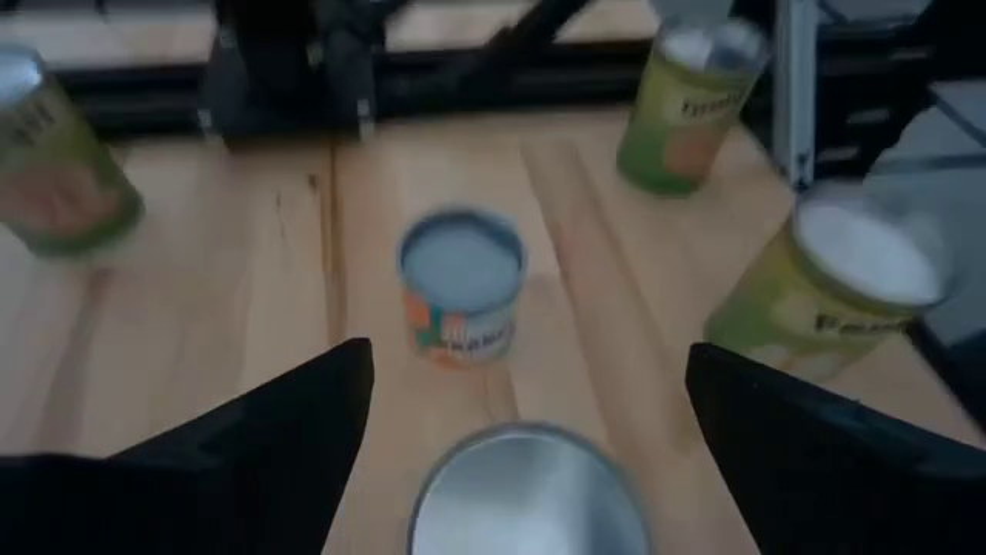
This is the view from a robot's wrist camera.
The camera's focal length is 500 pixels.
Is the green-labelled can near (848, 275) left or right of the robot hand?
right
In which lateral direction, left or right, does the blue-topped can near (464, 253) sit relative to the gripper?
left
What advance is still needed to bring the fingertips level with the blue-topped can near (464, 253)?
140 millimeters
